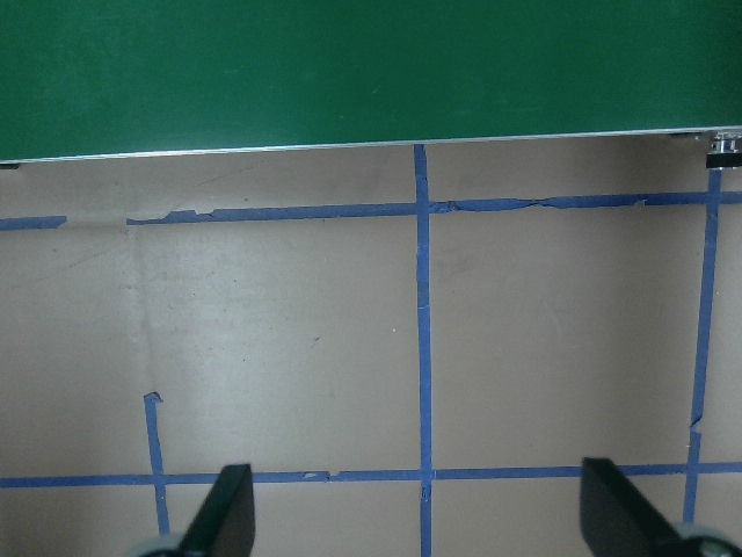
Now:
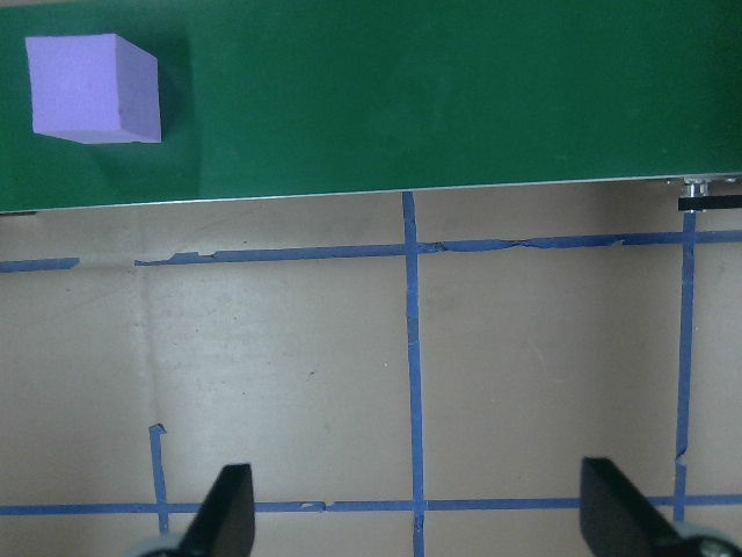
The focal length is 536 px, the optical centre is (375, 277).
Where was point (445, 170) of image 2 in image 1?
[465, 119]
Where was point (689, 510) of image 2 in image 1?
[702, 478]
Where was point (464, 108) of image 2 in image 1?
[486, 51]
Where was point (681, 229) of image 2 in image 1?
[705, 188]
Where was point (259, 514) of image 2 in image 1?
[260, 485]
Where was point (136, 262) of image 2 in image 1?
[128, 221]
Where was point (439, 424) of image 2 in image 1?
[449, 391]
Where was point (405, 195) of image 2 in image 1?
[416, 149]
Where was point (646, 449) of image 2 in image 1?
[661, 417]
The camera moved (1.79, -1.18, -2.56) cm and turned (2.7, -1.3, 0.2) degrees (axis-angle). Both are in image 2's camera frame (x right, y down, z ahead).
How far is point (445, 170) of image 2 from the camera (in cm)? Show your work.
Match in image 1: (465, 119)
Lens distortion: small
Without the rotation = (465, 119) rotated by (-2.7, 1.3, -0.2) degrees = (476, 145)
Shift in x = 476 - 445 = 31 px
Pixels from centre = 476 - 375 = 101 px
Depth = (focal length * move right - pixels from centre * move ahead) / shift = (536 * 1.79 - 101 * (-2.56)) / 31 = (959.44 - (-258.56)) / 31 = 1218 / 31 = 39.3 cm
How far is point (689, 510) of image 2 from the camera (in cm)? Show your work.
Match in image 1: (702, 478)
Lens distortion: small
Without the rotation = (702, 478) rotated by (-2.7, 1.3, -0.2) degrees = (726, 509)
Shift in x = 726 - 689 = 37 px
Pixels from centre = 726 - 375 = 351 px
Depth = (focal length * move right - pixels from centre * move ahead) / shift = (536 * 1.79 - 351 * (-2.56)) / 37 = (959.44 - (-898.56)) / 37 = 1858 / 37 = 50.2 cm
